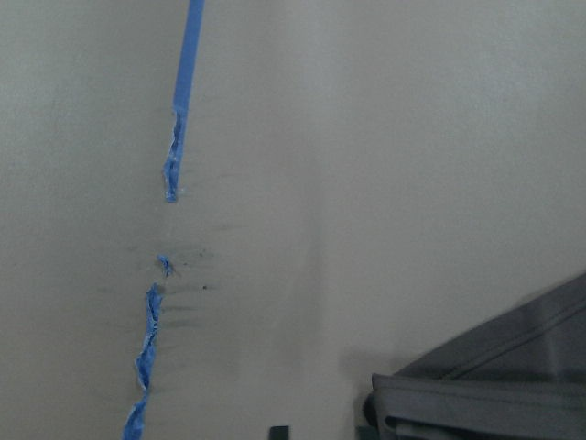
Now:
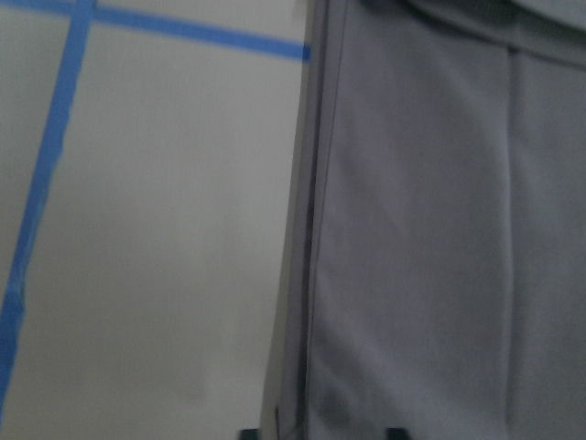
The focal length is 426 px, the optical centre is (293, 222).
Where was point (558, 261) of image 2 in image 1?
out of view
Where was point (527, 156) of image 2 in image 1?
out of view
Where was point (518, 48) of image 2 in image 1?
out of view
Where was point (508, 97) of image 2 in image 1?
out of view
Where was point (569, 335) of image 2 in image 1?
out of view
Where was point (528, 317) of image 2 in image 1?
out of view
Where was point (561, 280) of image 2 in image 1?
out of view
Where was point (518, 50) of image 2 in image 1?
out of view
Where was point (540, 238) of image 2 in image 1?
out of view
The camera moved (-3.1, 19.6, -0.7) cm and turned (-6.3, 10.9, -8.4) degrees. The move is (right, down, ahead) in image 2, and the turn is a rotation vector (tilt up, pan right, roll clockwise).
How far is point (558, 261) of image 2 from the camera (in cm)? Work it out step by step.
In image 1: out of view, so can't triangulate
Depth ≈ 22.5 cm
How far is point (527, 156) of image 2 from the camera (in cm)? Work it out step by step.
In image 1: out of view, so can't triangulate
Depth ≈ 23.2 cm
